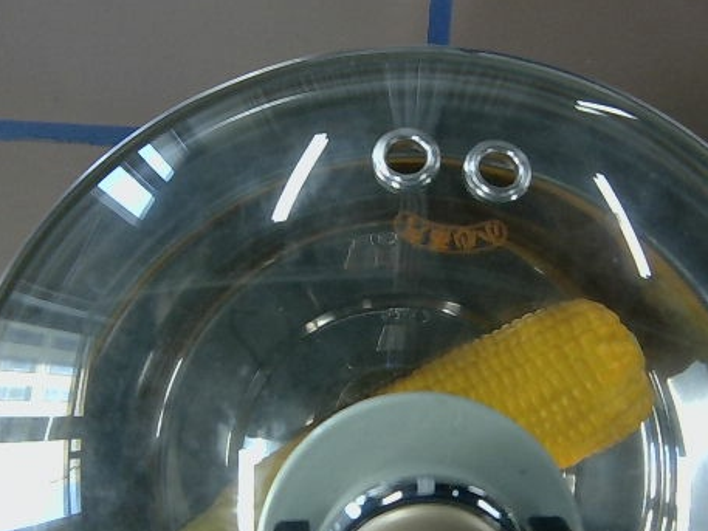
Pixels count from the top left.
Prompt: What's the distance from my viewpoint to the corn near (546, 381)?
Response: Depth: 8.9 in.

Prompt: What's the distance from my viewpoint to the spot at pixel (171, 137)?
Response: Depth: 7.7 in.

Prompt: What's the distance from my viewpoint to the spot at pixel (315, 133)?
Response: Depth: 7.9 in.

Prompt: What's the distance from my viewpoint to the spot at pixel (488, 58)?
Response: Depth: 7.9 in.

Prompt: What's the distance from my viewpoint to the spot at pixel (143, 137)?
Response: Depth: 7.6 in.

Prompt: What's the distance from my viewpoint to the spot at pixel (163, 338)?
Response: Depth: 8.4 in.

